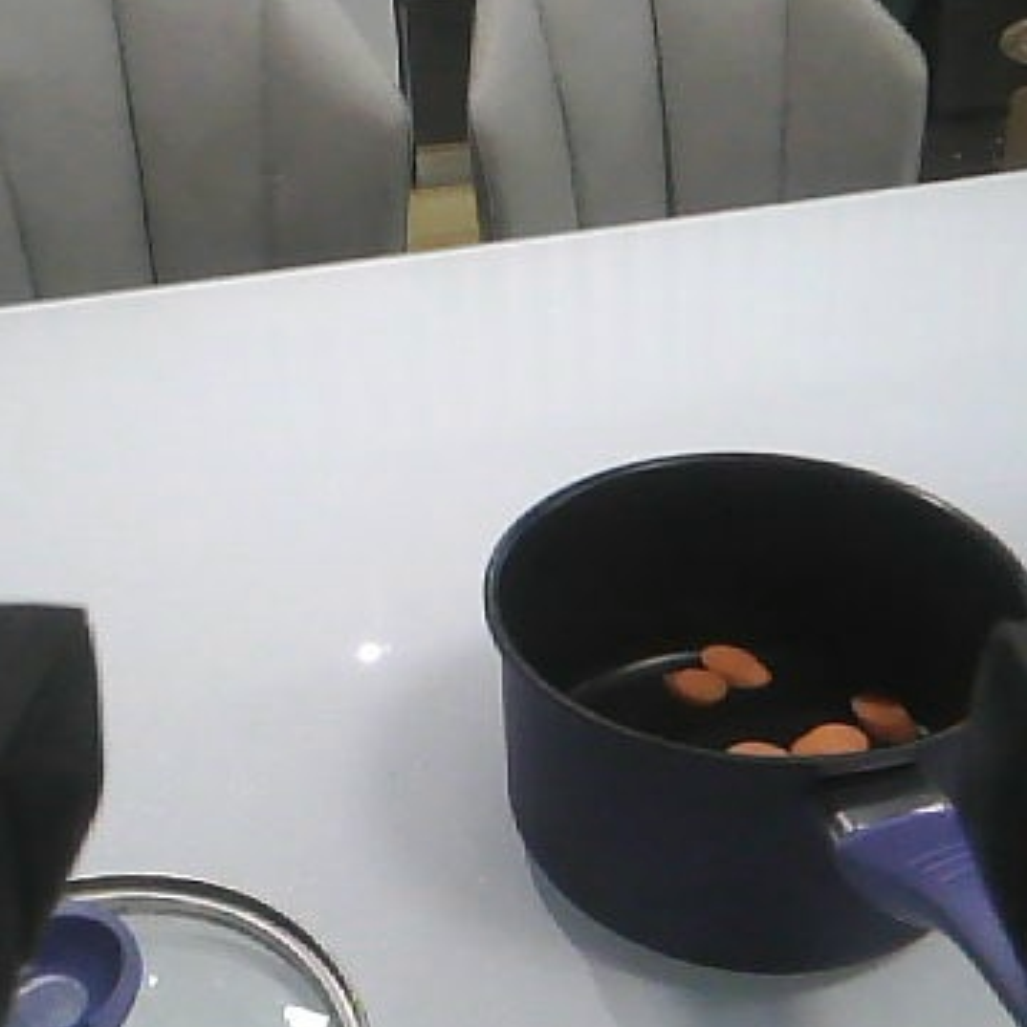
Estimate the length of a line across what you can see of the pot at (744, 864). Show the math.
Physical span ~ 17.4 cm
Opposite edges: (749, 969), (768, 453)
Span in the image = sqrt((768 - 749)**2 + (969 - 453)**2) = 516 px
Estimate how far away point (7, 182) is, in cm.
127.5
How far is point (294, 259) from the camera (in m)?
1.365
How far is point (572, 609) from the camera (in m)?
0.514
